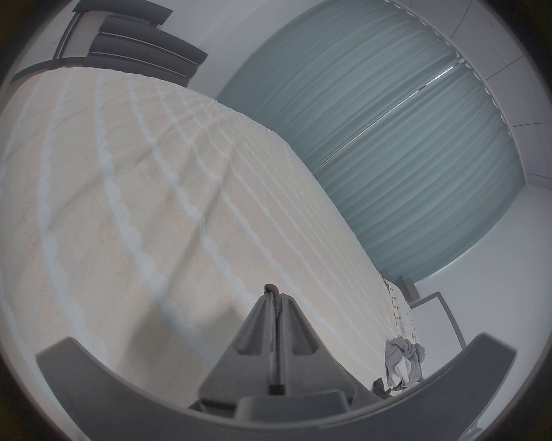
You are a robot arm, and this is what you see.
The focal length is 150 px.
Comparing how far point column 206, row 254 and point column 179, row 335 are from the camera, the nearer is point column 179, row 335.
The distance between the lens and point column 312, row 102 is one thousand two hundred eleven millimetres.
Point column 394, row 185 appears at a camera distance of one thousand one hundred forty millimetres.
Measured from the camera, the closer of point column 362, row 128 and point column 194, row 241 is point column 194, row 241.
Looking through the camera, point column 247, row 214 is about two hundred fifty-two millimetres away.
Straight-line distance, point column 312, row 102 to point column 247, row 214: one thousand five hundred fifty-five millimetres.
